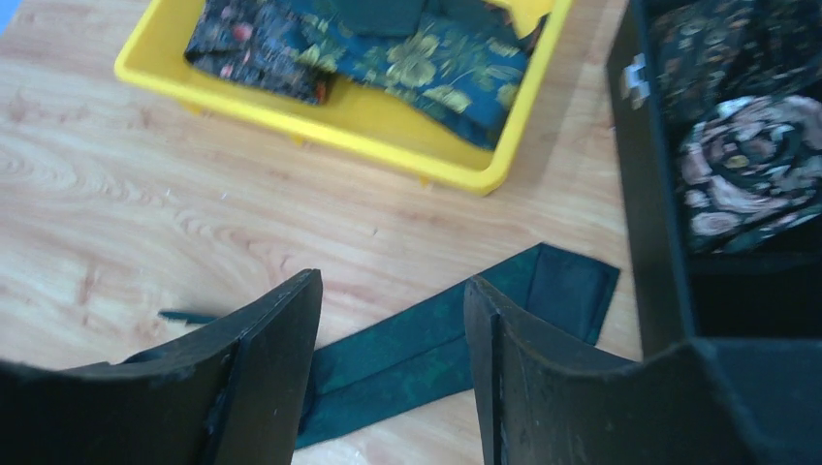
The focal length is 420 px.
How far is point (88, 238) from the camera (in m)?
0.410
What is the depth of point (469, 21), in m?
0.328
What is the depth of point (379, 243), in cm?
34.3
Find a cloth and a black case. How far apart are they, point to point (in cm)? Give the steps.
Cloth: at (748, 164), depth ≈ 22.2 cm
Black case: at (748, 294), depth ≈ 23.9 cm
Gap in the image plane ≈ 7.5 cm
Depth gap = 23.9 - 22.2 = 1.7 cm
Straight-line distance = sqrt(gap in the image plane^2 + depth gap^2) = sqrt(7.5^2 + 1.7^2) = 7.7 cm
